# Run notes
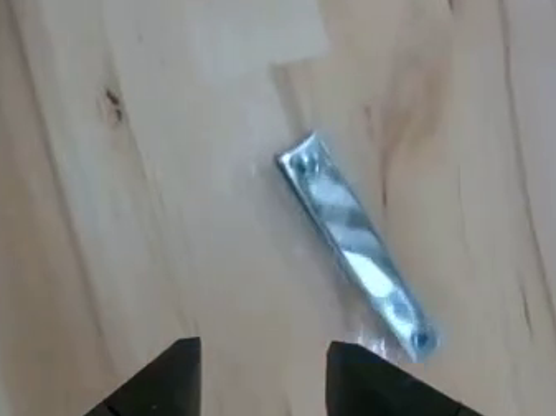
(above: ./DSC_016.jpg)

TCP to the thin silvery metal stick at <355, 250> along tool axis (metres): 0.07
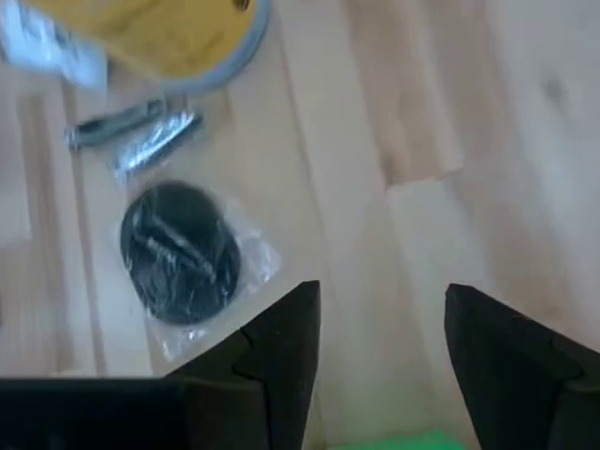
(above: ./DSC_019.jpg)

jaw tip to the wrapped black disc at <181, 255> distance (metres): 0.18
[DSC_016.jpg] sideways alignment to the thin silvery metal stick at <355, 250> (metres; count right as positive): 0.04
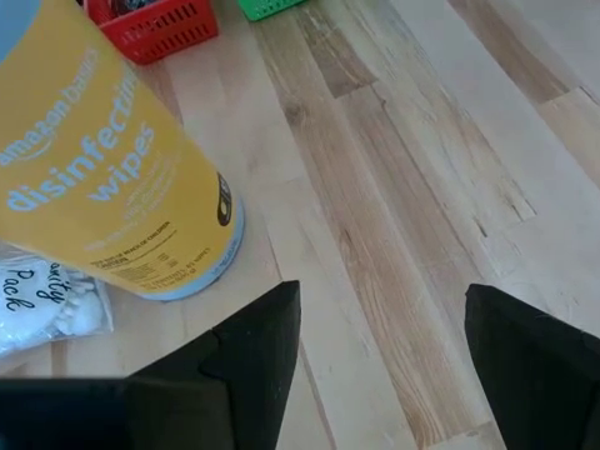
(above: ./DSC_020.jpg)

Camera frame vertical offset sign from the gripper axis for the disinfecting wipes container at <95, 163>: up
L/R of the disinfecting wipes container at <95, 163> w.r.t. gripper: left
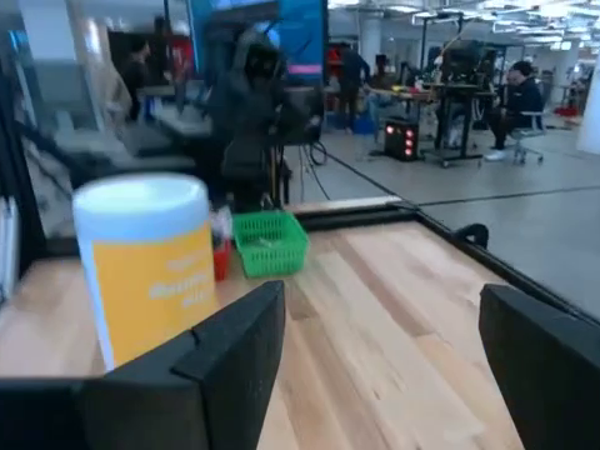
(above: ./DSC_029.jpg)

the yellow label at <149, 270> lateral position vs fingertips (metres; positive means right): -0.17
